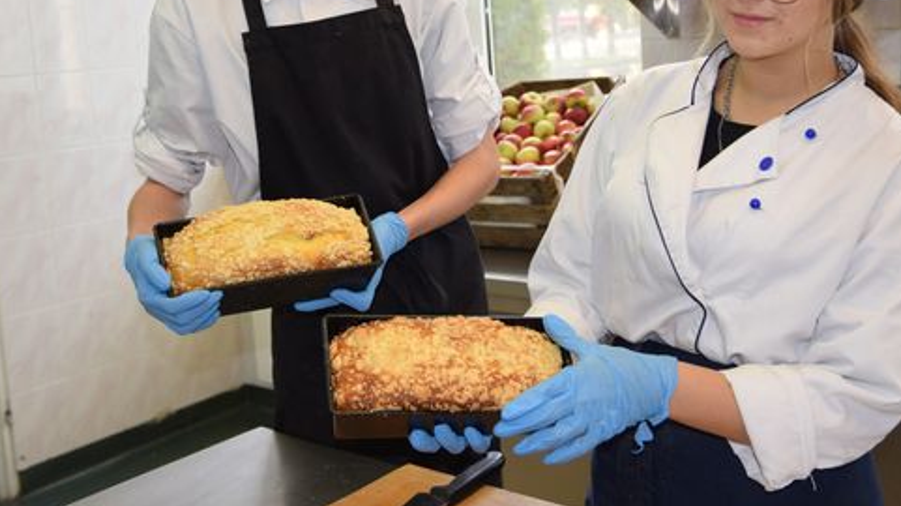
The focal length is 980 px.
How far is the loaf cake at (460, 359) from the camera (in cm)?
121.2
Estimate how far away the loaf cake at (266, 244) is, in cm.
139.2
